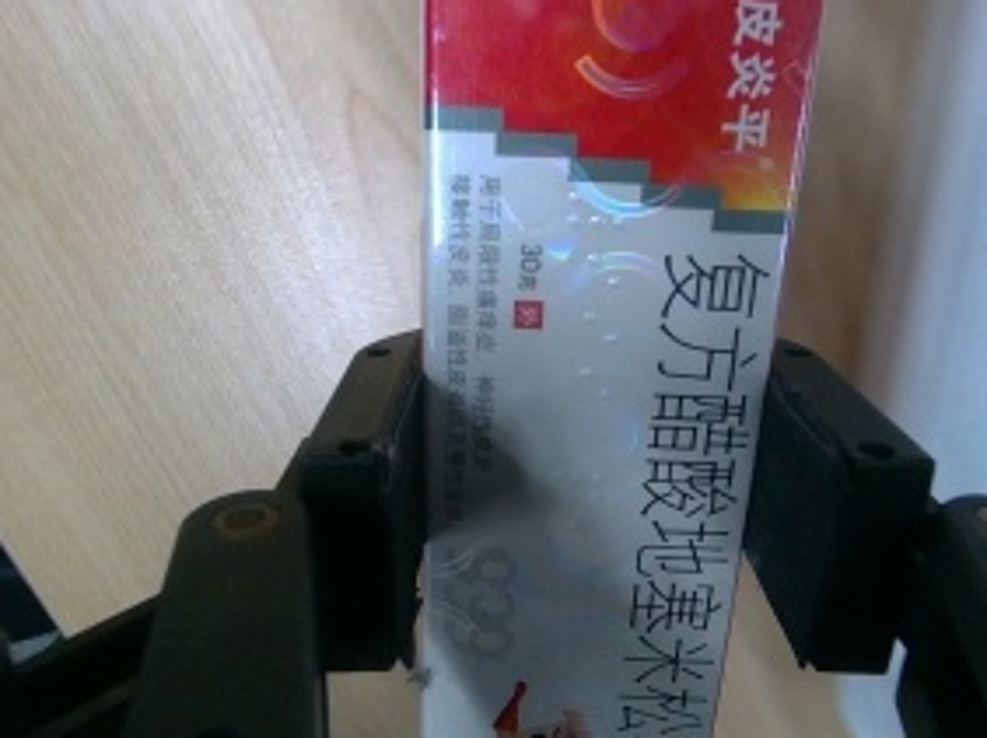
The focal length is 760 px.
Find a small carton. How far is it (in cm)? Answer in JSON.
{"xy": [621, 54], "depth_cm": 7.8}
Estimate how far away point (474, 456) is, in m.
0.091
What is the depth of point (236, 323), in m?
0.166
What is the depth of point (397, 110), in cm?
15.4
